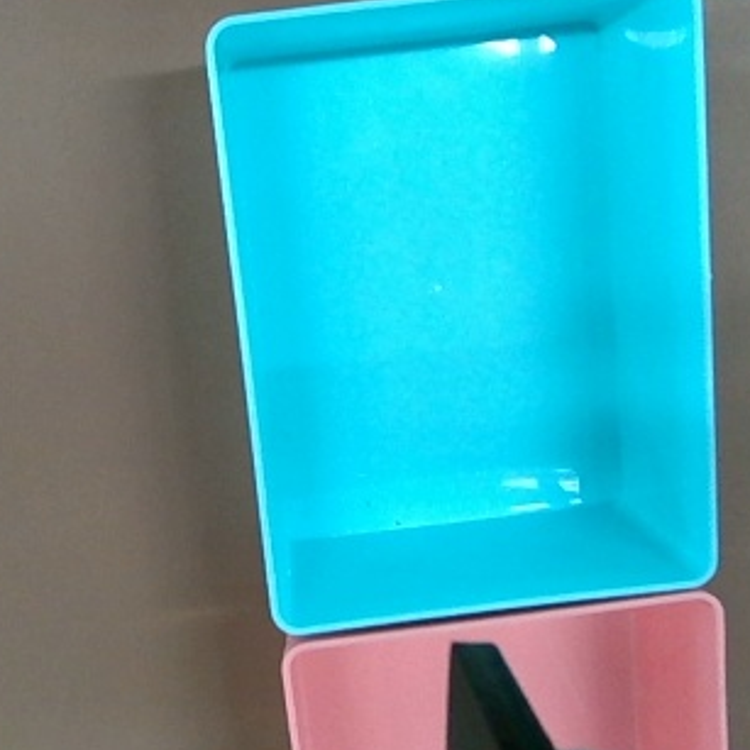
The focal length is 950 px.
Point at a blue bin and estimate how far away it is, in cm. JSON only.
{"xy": [462, 174], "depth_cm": 56.2}
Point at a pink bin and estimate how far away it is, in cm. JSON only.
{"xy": [624, 680], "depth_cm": 61.3}
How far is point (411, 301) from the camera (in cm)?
57.4
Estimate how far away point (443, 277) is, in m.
0.57
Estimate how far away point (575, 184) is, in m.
0.56
